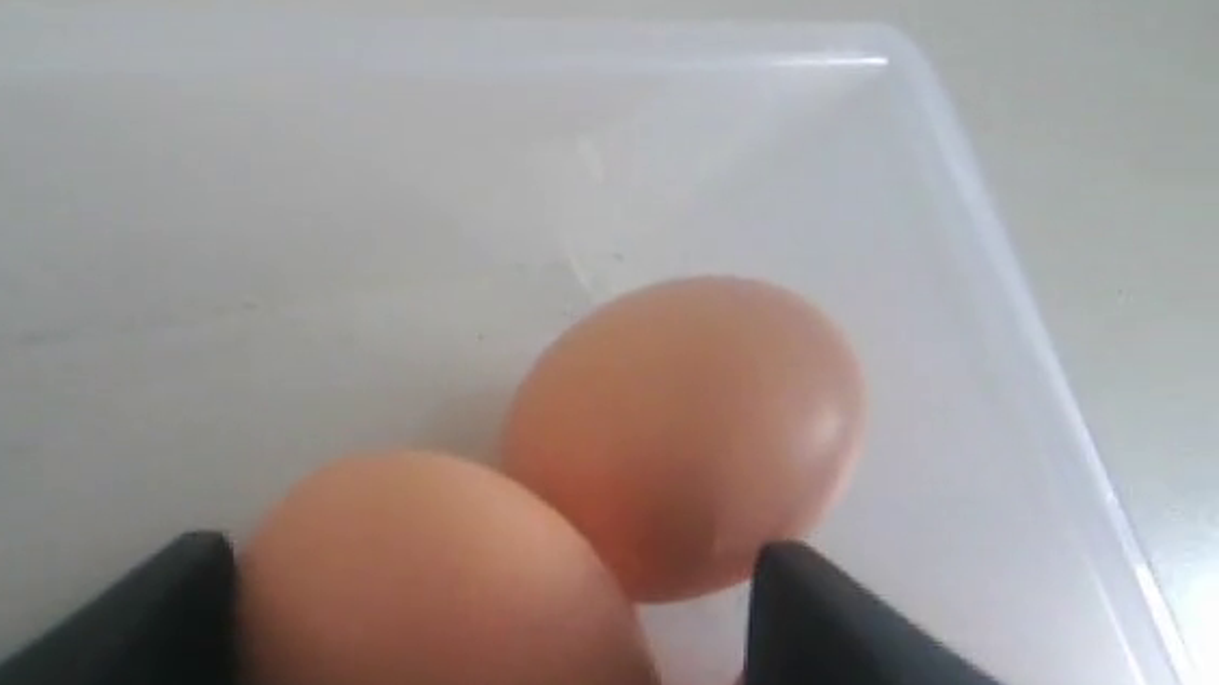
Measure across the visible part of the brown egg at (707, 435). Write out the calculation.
Real size: about 4.2 cm
Edge pixels: (589, 315), (803, 533)
Size in the image = sqrt((803 - 589)^2 + (533 - 315)^2) = 305 px
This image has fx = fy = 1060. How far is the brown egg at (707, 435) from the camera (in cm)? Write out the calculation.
Distance from the camera = focal length * real size / size in the image = 1060 * 4.2 / 305 = 14.6 cm
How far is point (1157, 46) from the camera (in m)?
0.350
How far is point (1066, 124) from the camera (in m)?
0.302
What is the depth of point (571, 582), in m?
0.109
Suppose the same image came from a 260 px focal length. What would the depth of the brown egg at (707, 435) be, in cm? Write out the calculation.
Distance from the camera = focal length * real size / size in the image = 260 * 4.2 / 305 = 3.6 cm
